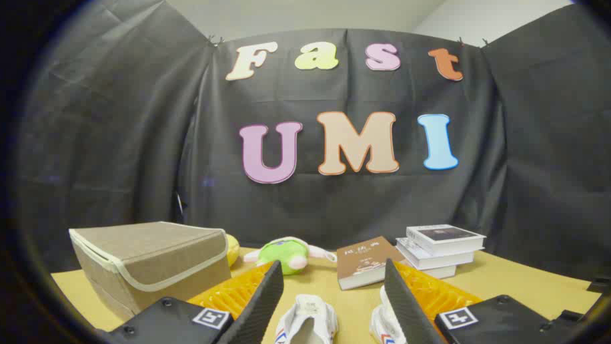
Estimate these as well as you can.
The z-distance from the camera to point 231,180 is 1.031 m.
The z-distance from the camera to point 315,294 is 0.426 m.
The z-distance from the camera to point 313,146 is 0.995 m.
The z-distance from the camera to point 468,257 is 0.411 m.
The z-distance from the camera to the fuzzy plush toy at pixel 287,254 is 0.510 m.
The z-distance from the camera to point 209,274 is 0.327 m.
